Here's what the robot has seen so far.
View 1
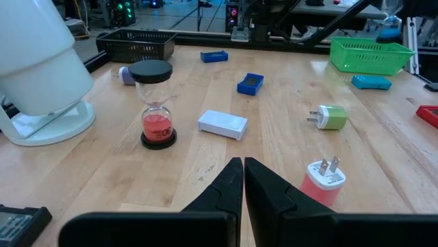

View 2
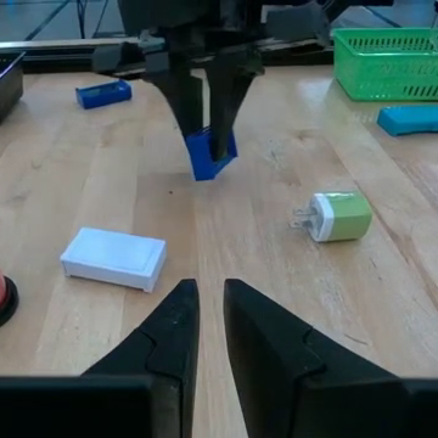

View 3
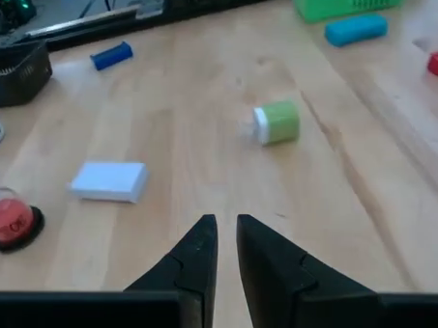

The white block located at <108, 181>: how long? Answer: 6.6 cm.
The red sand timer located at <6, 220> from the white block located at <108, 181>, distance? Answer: 8.3 cm.
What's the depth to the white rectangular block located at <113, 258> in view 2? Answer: 24.9 cm.
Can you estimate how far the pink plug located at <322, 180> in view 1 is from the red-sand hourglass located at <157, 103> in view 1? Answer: 18.9 cm.
